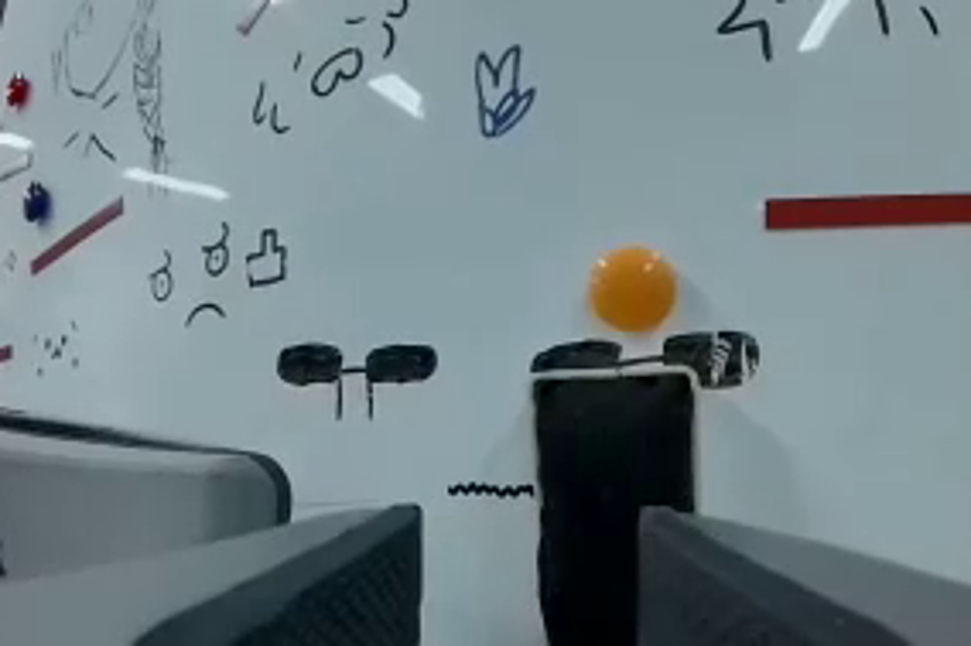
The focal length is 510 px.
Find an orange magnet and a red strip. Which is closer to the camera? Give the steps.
Orange magnet: at (634, 285), depth ≈ 17.3 cm
Red strip: at (117, 206), depth ≈ 26.3 cm
Comparison: 17.3 < 26.3
Closer to the camera: orange magnet
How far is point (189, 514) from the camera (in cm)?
9.7
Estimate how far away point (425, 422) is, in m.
0.20
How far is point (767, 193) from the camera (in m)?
0.17
